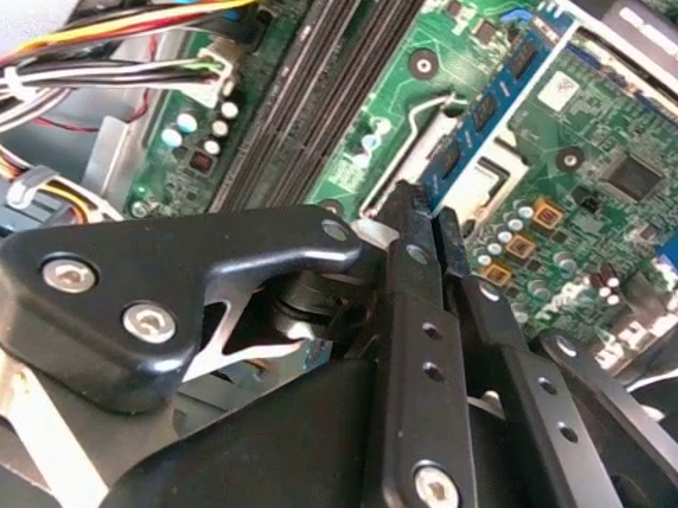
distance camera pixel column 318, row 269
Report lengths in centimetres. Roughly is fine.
The depth is 11 centimetres.
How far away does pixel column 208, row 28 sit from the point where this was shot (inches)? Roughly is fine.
About 7 inches from the camera.
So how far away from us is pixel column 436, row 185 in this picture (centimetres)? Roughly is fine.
Estimated at 17 centimetres.
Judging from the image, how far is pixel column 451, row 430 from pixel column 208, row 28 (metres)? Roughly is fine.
0.15 metres
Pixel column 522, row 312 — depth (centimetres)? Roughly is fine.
Somewhere near 27 centimetres.
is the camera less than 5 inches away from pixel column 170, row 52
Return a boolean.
false
